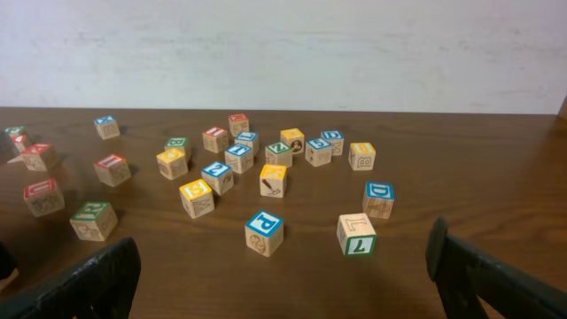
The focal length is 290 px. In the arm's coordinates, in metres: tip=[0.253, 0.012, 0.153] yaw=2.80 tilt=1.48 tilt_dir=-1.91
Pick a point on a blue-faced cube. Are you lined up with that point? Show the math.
Blue-faced cube: pixel (264, 226)
Where the gripper would land if it went straight down: below the image
Error right in the image ≈ -0.020 m
Error up in the image ≈ 0.150 m
Image right, in the arm's axes = (cos(yaw), sin(yaw)) = (cos(2.80), sin(2.80)) = (-0.942, 0.335)
Image up, in the arm's axes = (-sin(yaw), cos(yaw)) = (-0.335, -0.942)
Move = error right × image right + error up × image up = -0.020 × (-0.942, 0.335) + 0.150 × (-0.335, -0.942) = (-0.031, -0.148) m
Goal = tip + move = (0.253, 0.012) + (-0.031, -0.148) = (0.222, -0.136) m
Length of the move = √((-0.031)² + (-0.148)²) = 0.151 m
Lined up (within 0.02 m)? 0.151 ≥ 0.02, so no
